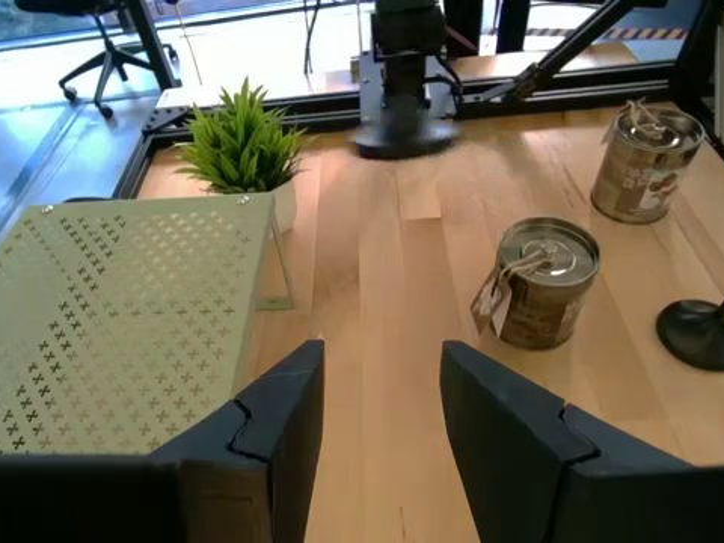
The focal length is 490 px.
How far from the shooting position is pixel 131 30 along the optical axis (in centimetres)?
291.7

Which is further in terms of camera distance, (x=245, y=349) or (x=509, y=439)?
(x=245, y=349)

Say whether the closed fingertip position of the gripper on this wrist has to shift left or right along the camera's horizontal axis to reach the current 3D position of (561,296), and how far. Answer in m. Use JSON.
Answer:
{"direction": "right", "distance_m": 0.146}

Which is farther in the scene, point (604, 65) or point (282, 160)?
point (604, 65)

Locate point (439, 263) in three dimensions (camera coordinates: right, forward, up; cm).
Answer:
(7.9, 51.0, 0.8)

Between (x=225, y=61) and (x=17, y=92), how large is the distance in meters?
1.337

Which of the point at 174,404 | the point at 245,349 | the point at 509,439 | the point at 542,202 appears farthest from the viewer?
the point at 542,202

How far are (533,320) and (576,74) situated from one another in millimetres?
460

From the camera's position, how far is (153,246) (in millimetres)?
359

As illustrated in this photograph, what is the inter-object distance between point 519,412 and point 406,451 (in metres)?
0.332

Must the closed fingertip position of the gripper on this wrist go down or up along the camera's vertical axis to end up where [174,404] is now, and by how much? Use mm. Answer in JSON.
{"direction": "down", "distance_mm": 55}

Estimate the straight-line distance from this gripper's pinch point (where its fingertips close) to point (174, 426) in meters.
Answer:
0.196

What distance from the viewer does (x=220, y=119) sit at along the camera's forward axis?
1.534ft

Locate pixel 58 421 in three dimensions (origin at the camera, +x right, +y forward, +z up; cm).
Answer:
(-17.4, 26.7, -8.6)

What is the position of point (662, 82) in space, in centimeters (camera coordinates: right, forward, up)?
(40.4, 67.6, 25.5)

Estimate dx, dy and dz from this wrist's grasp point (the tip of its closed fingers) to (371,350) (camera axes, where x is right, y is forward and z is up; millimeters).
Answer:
(4, 335, -52)

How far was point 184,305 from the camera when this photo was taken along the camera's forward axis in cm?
31.7

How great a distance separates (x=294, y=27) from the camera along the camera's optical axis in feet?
9.959

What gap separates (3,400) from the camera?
0.915 ft

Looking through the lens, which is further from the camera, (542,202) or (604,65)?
(604,65)

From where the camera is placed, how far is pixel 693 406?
390mm

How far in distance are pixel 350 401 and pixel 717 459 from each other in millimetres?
272

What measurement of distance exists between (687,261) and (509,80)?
36.0cm

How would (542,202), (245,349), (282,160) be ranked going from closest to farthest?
(245,349)
(282,160)
(542,202)

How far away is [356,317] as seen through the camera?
471 mm

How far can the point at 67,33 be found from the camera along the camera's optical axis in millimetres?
3214

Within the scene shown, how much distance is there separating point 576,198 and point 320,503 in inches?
16.59
